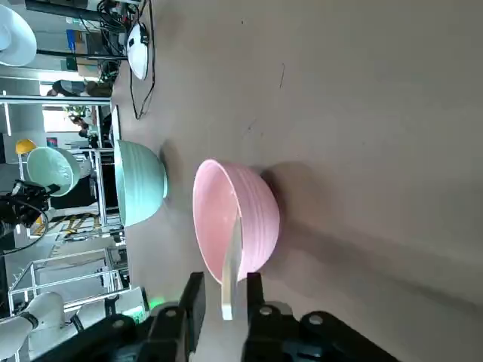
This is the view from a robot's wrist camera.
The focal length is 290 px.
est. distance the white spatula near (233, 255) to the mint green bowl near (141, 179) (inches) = 18.8
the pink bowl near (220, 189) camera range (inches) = 12.7
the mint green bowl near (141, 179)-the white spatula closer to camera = white spatula
